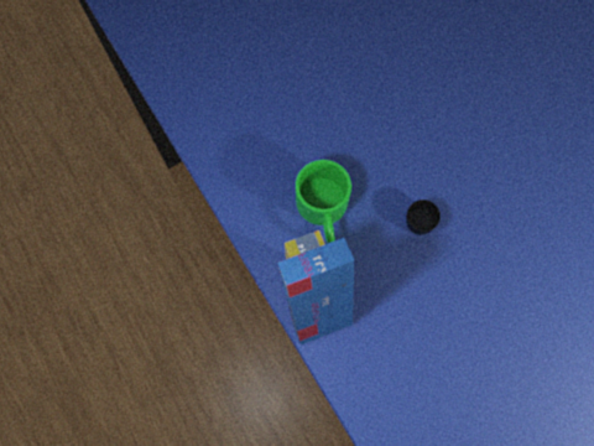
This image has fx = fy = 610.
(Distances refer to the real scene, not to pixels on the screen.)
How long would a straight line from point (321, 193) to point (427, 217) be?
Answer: 16 cm
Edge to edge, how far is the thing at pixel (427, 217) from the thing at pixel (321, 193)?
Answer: 8 cm
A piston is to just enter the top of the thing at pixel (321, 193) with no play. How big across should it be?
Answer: 7 cm
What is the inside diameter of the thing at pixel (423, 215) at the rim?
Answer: 5 cm
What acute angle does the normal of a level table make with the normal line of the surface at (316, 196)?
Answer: 0°
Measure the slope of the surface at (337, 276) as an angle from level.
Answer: 79°
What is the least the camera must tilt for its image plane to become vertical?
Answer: 73°
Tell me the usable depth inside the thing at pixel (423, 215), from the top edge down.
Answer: 3 cm
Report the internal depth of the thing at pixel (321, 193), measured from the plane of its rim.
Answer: 6 cm
